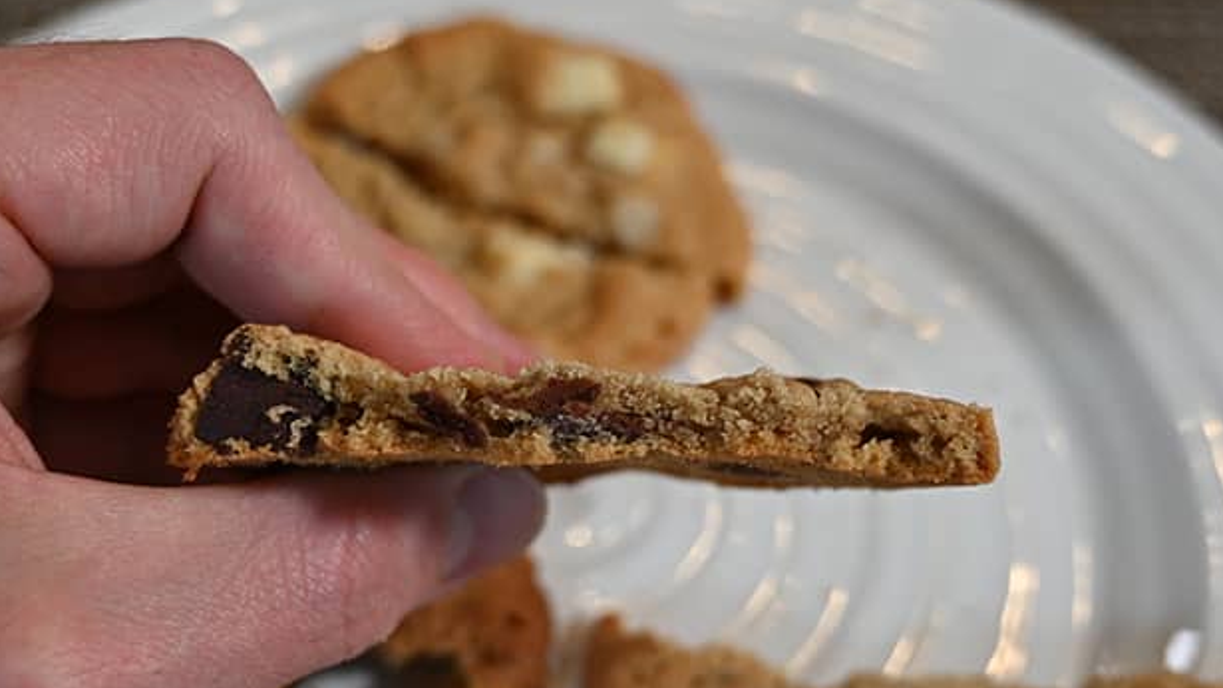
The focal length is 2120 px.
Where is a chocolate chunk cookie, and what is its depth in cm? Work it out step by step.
Pixel: (567, 416)
Edges: (181, 402), (997, 446)
Span in the image = sqrt((997 - 181)**2 + (446 - 402)**2) = 817 px
Real span ~ 9.0 cm
Depth = focal length * real span / span in the image = 2120 * 9.0 / 817 = 23.4 cm
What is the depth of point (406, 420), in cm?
23.4
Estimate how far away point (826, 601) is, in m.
0.340
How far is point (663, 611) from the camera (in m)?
0.339
